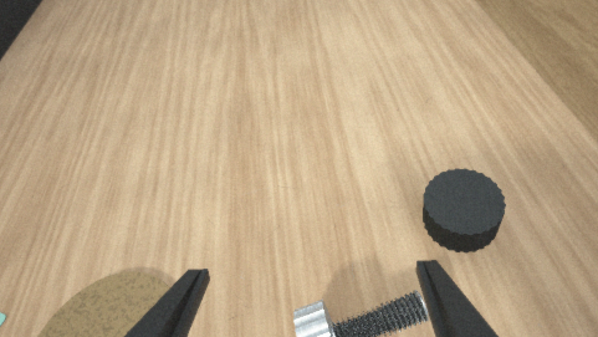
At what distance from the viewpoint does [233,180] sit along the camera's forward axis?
0.948 ft

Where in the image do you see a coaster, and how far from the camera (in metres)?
(91, 326), 0.240 metres

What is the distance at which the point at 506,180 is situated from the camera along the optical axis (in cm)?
23.4

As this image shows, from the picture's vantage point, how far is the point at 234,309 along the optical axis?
228 millimetres

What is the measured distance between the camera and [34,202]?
32.5 cm

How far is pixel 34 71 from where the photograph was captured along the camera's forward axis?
46.3 cm

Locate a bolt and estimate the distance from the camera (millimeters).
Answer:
(349, 333), 179 millimeters

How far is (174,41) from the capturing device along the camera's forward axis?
437 mm

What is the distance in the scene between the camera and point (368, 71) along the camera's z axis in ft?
1.084

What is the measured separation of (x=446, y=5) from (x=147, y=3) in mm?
388

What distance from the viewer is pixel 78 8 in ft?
1.812

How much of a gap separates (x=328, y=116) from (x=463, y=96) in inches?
4.28

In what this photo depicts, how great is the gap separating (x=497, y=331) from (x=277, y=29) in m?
0.345

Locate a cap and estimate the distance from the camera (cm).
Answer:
[463, 210], 20.5 cm

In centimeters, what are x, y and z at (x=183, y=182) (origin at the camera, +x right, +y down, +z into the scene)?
(-8.8, 1.0, 30.0)

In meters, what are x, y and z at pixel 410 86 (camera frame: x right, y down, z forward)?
(0.095, -0.069, 0.307)
